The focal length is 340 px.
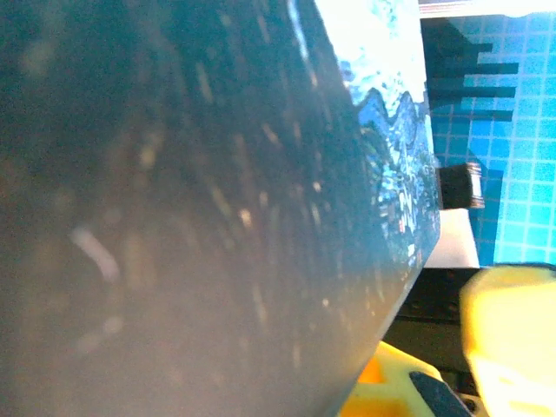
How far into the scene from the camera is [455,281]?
151mm

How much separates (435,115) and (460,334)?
1.928 feet

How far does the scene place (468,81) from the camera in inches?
24.50

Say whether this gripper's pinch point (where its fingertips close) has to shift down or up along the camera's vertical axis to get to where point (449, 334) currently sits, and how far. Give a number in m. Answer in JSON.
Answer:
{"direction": "down", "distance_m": 0.022}

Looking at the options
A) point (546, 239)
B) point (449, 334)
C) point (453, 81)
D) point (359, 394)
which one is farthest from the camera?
point (453, 81)

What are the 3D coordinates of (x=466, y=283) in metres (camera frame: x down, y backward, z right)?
(0.033, -0.148, 0.083)

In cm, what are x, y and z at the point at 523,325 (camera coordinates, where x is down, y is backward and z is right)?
(2.8, -7.9, 5.8)

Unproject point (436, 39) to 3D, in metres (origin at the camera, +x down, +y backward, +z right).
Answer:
(-0.324, -0.643, 0.305)

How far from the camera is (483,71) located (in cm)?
61.5

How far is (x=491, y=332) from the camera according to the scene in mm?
78

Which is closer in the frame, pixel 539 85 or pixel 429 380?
pixel 429 380

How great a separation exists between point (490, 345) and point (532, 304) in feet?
0.050

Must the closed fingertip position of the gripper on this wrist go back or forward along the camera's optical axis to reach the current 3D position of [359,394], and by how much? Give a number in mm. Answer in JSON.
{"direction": "back", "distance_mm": 36}

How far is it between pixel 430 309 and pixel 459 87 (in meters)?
0.609

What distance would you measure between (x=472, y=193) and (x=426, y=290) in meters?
0.053

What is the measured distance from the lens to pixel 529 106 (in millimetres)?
590

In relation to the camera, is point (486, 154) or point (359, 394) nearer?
point (359, 394)

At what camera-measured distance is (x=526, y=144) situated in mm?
588

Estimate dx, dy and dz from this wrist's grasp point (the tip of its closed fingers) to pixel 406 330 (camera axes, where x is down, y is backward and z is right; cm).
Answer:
(2.3, -6.5, 5.9)

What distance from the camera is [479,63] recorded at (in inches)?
24.32

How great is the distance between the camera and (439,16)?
2.095ft

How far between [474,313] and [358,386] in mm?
40

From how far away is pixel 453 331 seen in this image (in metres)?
0.147

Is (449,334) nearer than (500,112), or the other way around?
(449,334)

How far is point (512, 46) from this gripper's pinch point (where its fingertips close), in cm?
73.6

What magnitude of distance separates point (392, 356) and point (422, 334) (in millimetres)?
102

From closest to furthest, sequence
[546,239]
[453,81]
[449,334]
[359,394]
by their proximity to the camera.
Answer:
[359,394] → [449,334] → [546,239] → [453,81]
